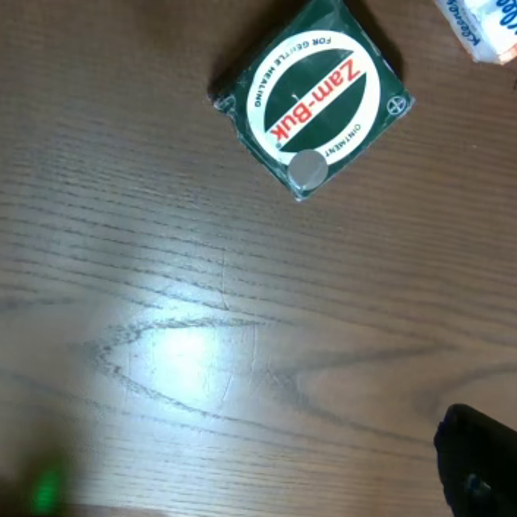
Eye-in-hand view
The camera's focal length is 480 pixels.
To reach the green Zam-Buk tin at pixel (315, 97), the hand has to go right.
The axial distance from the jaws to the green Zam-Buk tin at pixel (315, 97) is 14 centimetres.
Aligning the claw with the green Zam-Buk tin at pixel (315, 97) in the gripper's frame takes 5 centimetres right and 5 centimetres up.
